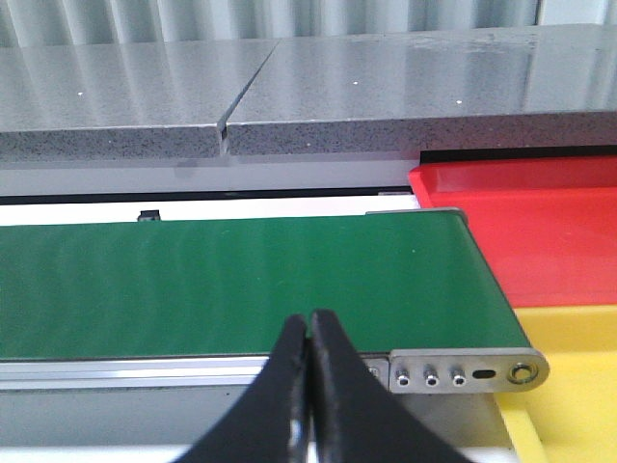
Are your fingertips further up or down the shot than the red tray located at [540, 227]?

In the shot, the fingertips appear further down.

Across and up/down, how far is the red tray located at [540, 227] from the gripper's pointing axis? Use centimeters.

To line the gripper up with the red tray located at [540, 227] in its own frame, it should move 23.1 centimeters to the right and 10.4 centimeters down.

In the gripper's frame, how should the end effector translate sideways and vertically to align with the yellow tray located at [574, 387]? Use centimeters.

It's 16.8 centimeters to the right and 13.8 centimeters down.

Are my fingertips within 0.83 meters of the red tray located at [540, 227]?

yes

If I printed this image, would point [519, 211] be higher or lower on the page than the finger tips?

In the image, point [519, 211] appears higher than the finger tips.

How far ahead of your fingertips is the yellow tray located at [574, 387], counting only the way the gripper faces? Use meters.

The yellow tray located at [574, 387]: 0.154 meters.

